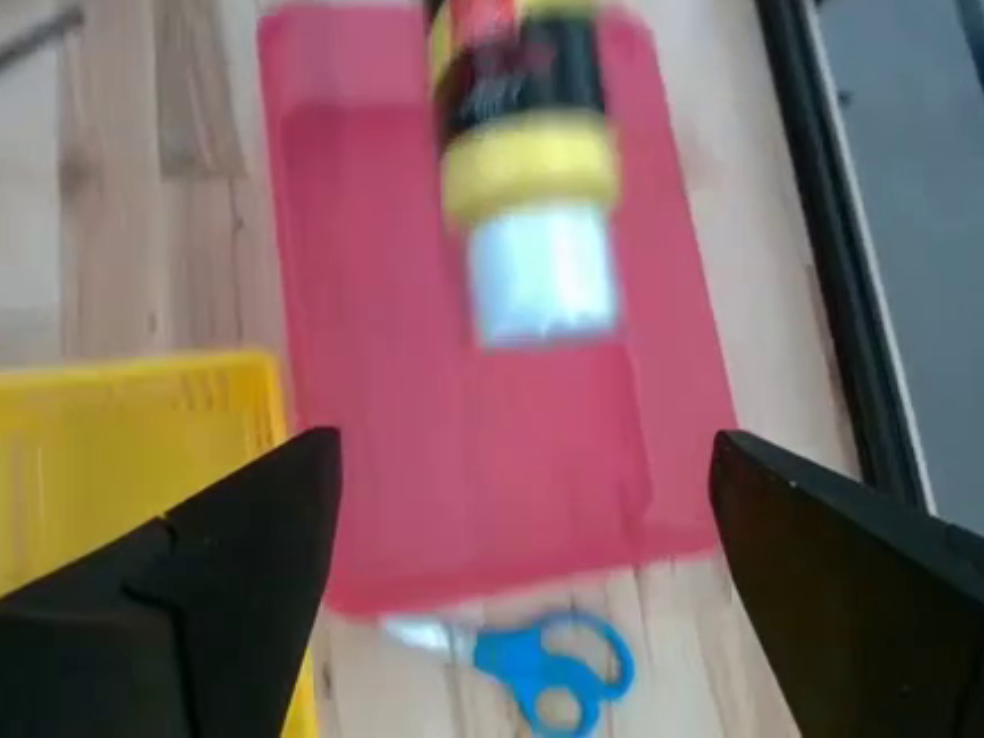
Q1. To point the jaws dead-on at the cap at 541,262, how much should they move horizontally and vertically in the gripper's frame? Use centimetres. Round it. Digits only. Count right and down as positive.
A1. (0, -2)

Q2. Fingertips to the paint bottle at 528,139: how far? Use centimetres. Round it. Digits only.
A2. 5

Q3. How far left or right of the fingertips is the yellow tray at 82,446? Use centimetres. Round it. Digits only. Use signs: + is right.
A3. -17

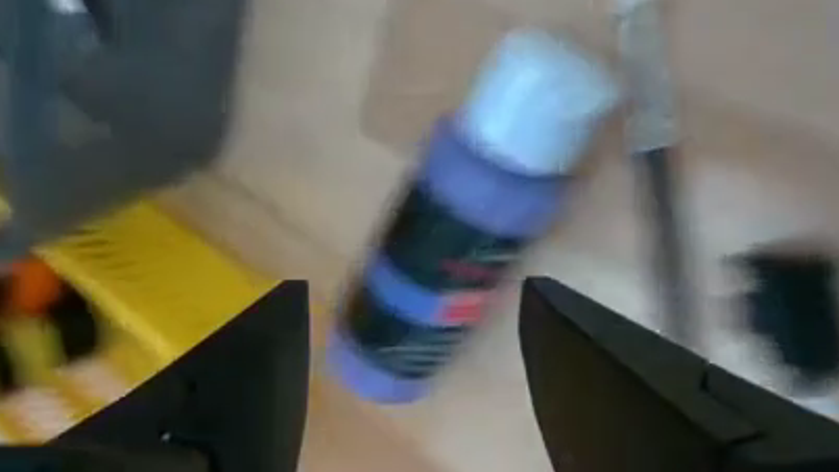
Q4. Fingertips to the purple paint bottle at 481,201: how far? Use centimetres. Round it. Digits only.
A4. 4

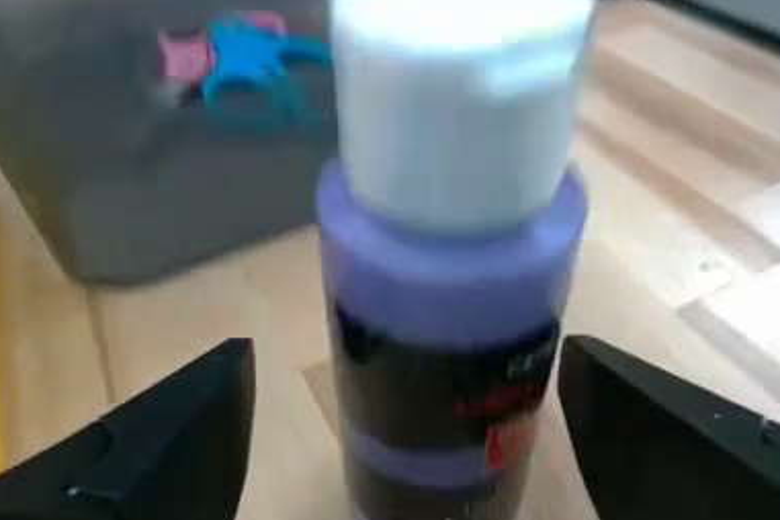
Q5. Fingertips to the purple paint bottle at 451,197: how far? Use centimetres. Round it. Digits only.
A5. 5

